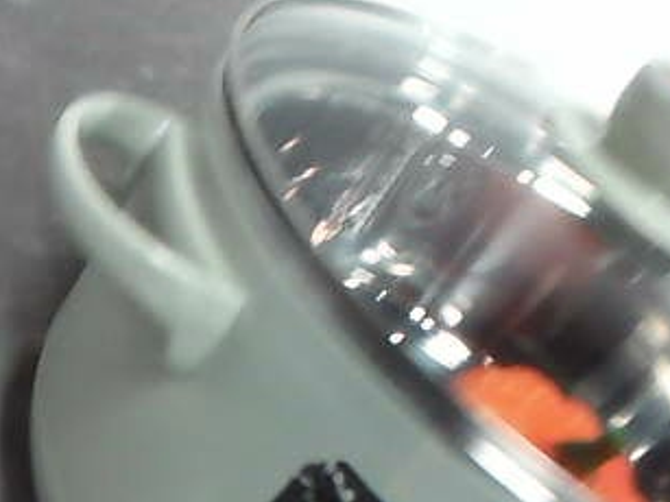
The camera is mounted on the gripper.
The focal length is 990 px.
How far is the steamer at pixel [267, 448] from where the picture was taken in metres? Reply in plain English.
It's about 0.214 m away.
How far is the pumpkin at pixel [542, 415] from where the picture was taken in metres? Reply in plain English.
It's about 0.296 m away.
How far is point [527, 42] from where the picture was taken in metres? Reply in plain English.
It's about 0.942 m away.
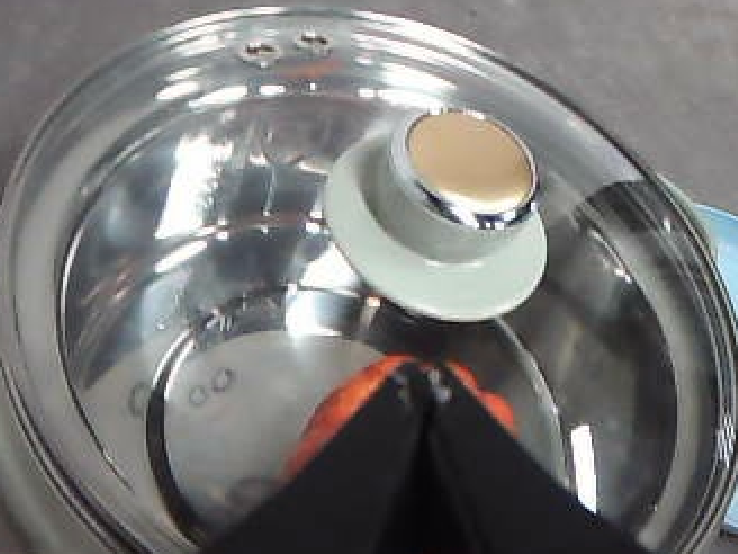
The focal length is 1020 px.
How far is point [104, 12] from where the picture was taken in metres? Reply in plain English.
It's about 0.575 m away.
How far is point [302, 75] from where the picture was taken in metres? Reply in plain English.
It's about 0.383 m away.
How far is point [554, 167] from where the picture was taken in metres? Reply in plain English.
It's about 0.401 m away.
